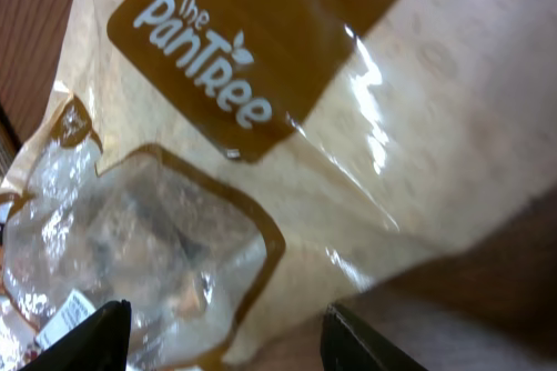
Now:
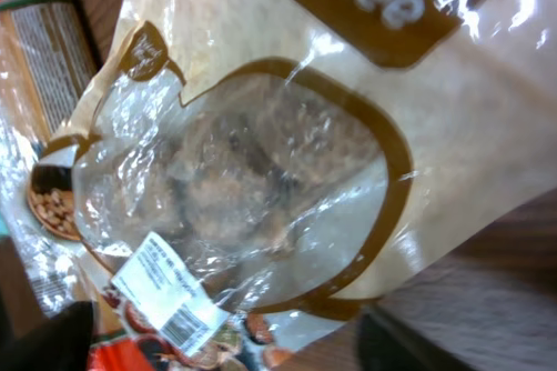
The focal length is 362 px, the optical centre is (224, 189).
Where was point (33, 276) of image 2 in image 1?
out of view
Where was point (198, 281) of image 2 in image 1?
hidden
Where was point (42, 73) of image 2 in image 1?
out of view
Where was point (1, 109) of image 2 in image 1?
out of view
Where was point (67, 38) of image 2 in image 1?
out of view
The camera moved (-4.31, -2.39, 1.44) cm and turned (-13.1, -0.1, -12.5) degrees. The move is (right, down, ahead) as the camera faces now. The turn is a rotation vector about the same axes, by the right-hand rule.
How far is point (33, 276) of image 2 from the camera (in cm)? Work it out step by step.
Same point in image 1: out of view, so can't triangulate
Depth by eye ≈ 19.3 cm
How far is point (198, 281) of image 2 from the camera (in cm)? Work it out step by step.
Same point in image 1: hidden, so can't triangulate
Depth by eye ≈ 14.2 cm
